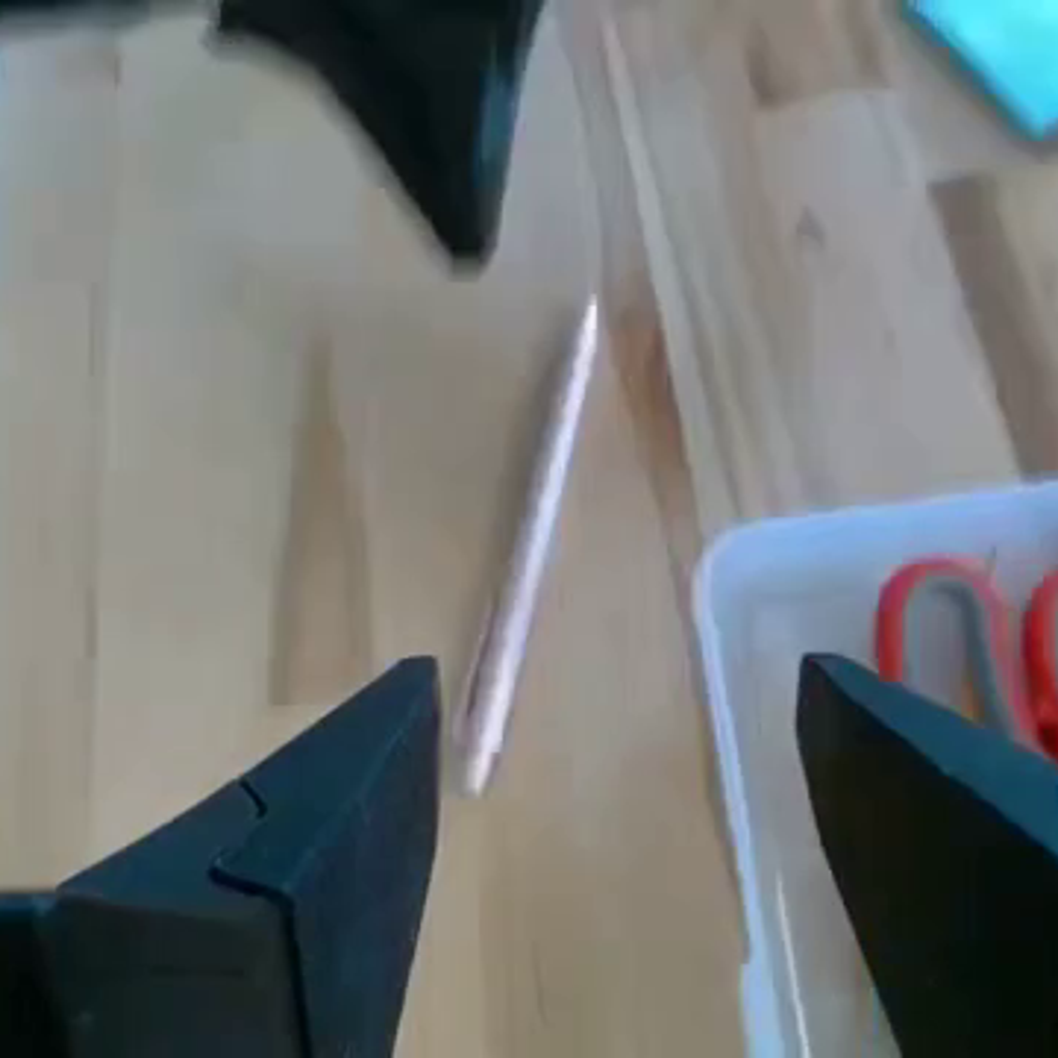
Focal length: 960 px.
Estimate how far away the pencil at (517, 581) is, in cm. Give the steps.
True size ≈ 15.4 cm
Endpoints: (466, 791), (588, 294)
Apparent size = √((588 - 466)² + (791 - 294)²) = 512 px
Depth = focal length · true size / apparent size = 960 · 15.4 / 512 = 28.9 cm
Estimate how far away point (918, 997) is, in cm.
8.1
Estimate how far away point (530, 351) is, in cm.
29.7
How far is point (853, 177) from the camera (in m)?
0.31
